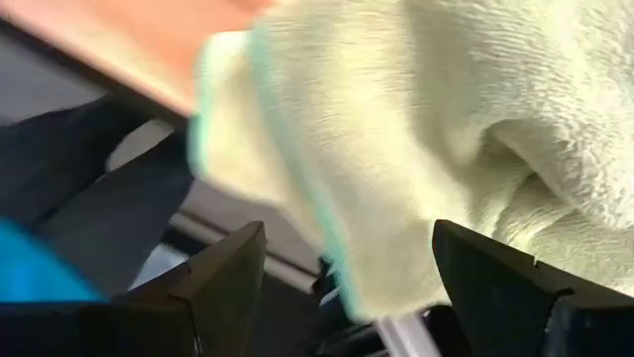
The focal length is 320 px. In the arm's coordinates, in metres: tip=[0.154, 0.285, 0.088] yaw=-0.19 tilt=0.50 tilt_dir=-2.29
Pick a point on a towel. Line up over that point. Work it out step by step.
Towel: pixel (403, 113)
Going straight down, the gripper lands at: (367, 181)
Offset right in the image ≈ 0.009 m
Offset up in the image ≈ 0.022 m
Image right, in the arm's axes = (cos(yaw), sin(yaw)) = (cos(-0.19), sin(-0.19)) = (0.982, -0.189)
Image up, in the arm's axes = (-sin(yaw), cos(yaw)) = (0.189, 0.982)
Move = offset right × image right + offset up × image up = 0.009 × (0.982, -0.189) + 0.022 × (0.189, 0.982) = (0.013, 0.020) m
Goal = tip + move = (0.154, 0.285) + (0.013, 0.020) = (0.167, 0.305) m
Distance to move = √(0.013² + 0.020²) = 0.024 m
Lined up before moving (within 0.02 m)? 0.024 ≥ 0.02, so no
